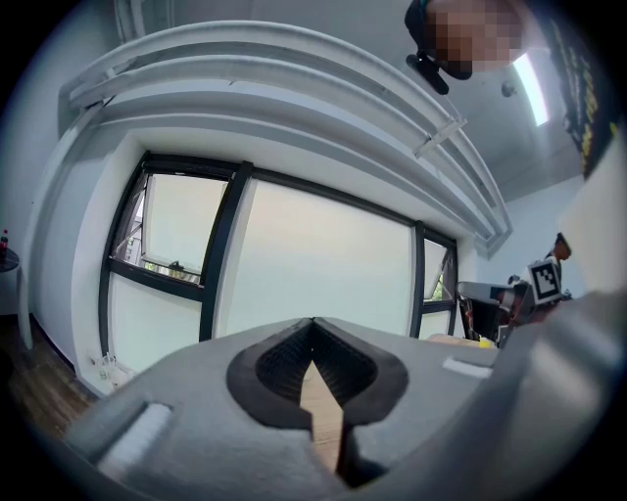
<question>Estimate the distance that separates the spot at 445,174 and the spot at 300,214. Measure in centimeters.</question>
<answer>about 124.0 cm</answer>
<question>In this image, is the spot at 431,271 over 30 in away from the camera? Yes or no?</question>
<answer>yes</answer>
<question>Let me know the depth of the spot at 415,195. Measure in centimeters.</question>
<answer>about 102.5 cm</answer>
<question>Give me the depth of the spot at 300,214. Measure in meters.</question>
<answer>about 1.060 m</answer>
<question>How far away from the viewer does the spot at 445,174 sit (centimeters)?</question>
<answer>about 90.4 cm</answer>
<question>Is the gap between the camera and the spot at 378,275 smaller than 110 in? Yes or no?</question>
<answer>yes</answer>
